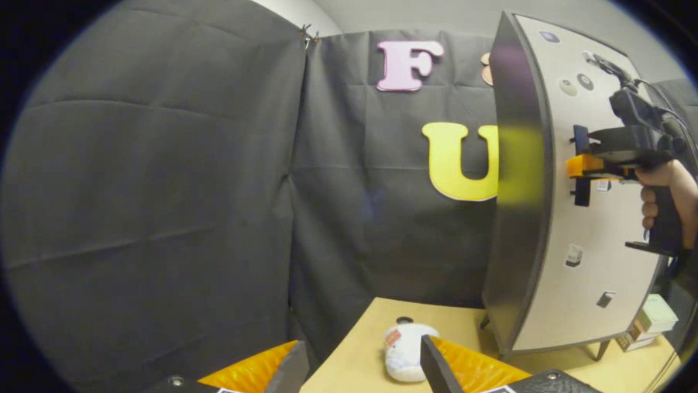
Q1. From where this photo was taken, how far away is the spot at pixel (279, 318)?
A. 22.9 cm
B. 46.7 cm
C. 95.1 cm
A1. C

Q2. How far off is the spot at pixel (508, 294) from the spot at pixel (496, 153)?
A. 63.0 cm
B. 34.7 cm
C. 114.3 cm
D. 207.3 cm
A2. A

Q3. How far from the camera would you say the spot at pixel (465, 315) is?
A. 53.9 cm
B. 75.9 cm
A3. B

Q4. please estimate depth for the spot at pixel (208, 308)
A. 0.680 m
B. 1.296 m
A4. A

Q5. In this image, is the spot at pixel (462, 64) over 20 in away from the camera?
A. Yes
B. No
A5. A

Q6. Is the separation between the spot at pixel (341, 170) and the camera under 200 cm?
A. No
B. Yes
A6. B

